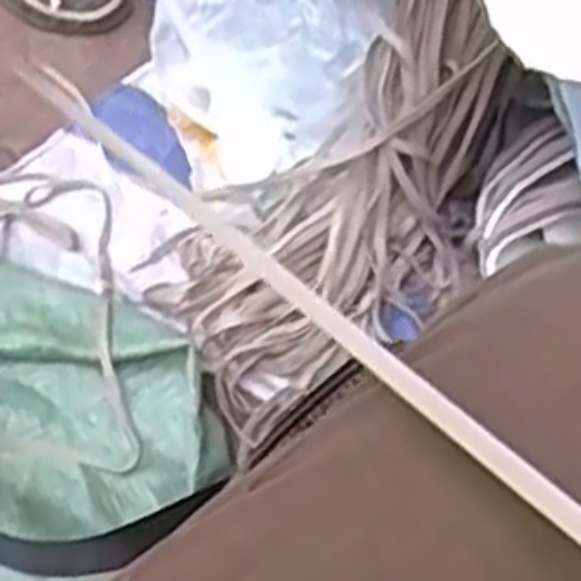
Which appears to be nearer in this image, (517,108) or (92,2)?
(517,108)

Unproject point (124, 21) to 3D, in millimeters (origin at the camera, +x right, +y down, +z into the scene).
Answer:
(-160, -259, 1096)

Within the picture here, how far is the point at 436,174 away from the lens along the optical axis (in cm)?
88.3

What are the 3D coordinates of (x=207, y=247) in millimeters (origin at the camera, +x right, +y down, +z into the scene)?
(-66, -34, 901)

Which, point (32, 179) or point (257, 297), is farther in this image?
point (32, 179)

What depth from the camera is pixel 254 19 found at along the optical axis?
92.7 centimetres

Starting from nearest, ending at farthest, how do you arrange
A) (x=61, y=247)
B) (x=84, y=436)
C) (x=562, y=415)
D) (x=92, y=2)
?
(x=562, y=415), (x=84, y=436), (x=61, y=247), (x=92, y=2)

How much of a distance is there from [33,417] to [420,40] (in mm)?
394

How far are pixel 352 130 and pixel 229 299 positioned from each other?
6.28 inches

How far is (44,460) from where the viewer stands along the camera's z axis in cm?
83.3

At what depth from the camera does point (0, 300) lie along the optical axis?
0.886 m

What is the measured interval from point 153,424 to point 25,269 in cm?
17.2

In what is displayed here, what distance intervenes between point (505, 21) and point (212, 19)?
0.422 metres

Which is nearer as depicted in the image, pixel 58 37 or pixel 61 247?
pixel 61 247

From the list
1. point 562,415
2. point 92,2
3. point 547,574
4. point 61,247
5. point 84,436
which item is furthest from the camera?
point 92,2

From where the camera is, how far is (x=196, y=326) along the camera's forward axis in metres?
0.877

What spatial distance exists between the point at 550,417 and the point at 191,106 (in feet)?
2.129

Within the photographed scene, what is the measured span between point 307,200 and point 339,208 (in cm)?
2.5

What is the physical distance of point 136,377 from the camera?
2.813ft

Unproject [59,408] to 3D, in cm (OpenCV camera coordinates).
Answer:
(-17.4, 8.9, 84.9)

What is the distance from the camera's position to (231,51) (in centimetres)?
91.4

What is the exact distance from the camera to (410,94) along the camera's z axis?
0.825 m

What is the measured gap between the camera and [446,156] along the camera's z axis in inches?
34.41
